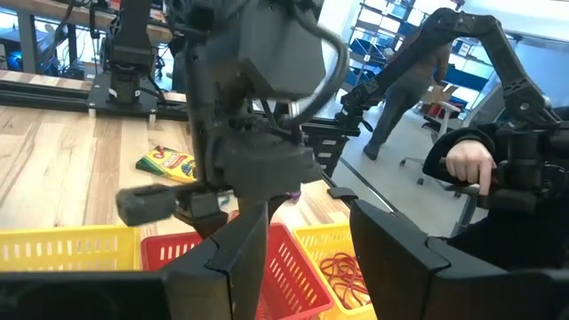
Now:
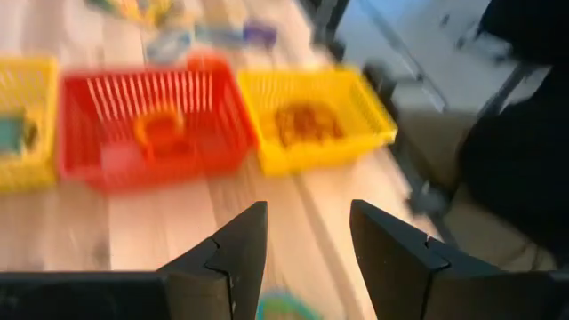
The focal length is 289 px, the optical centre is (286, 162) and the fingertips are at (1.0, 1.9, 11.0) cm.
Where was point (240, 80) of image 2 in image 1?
[297, 237]
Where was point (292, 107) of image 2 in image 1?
[335, 257]
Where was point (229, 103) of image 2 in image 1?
[287, 258]
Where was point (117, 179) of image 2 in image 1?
out of view
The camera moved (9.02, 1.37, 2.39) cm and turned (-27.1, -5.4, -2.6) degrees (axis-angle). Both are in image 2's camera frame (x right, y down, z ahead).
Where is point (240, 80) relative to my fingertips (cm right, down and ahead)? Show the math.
In image 1: (297, 237)
Lens distortion: small
Without the rotation = (297, 237) rotated by (27.1, 5.4, 2.6) degrees = (324, 99)
Disparity in x = 324 - 240 = 84 px
Pixels from centre = 324 - 286 = 38 px
Depth = (focal length × move right - pixels from centre × move ahead) / disparity = (289 × 9.02 - 38 × 2.39) / 84 = (2606.78 - 90.82) / 84 = 2515.96 / 84 = 30.0 cm
Right of the camera = (x - centre x) × depth / focal length = (240 - 286) × 30.0 / 289 = -4.8 cm
Down from the camera = (y - centre y) × depth / focal length = (80 - 162) × 30.0 / 289 = -8.5 cm
Offset = (right, down, depth) - fingertips = (-4.8, -8.5, 30.0) - (1.0, 1.9, 11.0) = (-5.8, -10.4, 19.0) cm
Is that point where the fingertips would close? no
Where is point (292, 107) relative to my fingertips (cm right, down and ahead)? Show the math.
In image 1: (335, 257)
Lens distortion: small
Without the rotation = (335, 257) rotated by (27.1, 5.4, 2.6) degrees = (360, 120)
Disparity in x = 360 - 292 = 68 px
Pixels from centre = 360 - 286 = 74 px
Depth = (focal length × move right - pixels from centre × move ahead) / disparity = (289 × 9.02 - 74 × 2.39) / 68 = (2606.78 - 176.86) / 68 = 2429.92 / 68 = 35.7 cm
Right of the camera = (x - centre x) × depth / focal length = (292 - 286) × 35.7 / 289 = 0.7 cm
Down from the camera = (y - centre y) × depth / focal length = (107 - 162) × 35.7 / 289 = -6.8 cm
Offset = (right, down, depth) - fingertips = (0.7, -6.8, 35.7) - (1.0, 1.9, 11.0) = (-0.3, -8.7, 24.7) cm
Is that point where the fingertips would close? no
